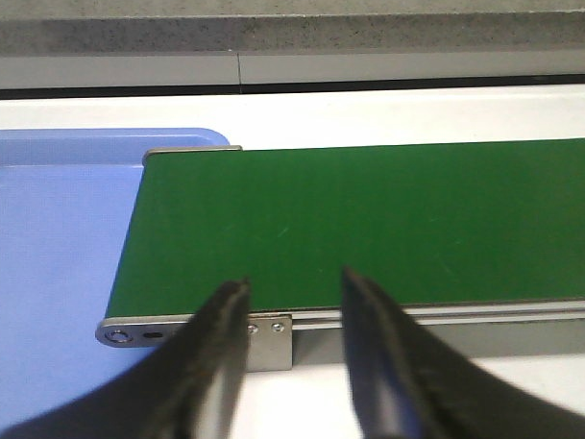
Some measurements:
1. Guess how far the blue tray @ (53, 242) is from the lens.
40.4 centimeters
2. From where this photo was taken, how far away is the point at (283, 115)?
51.7 centimeters
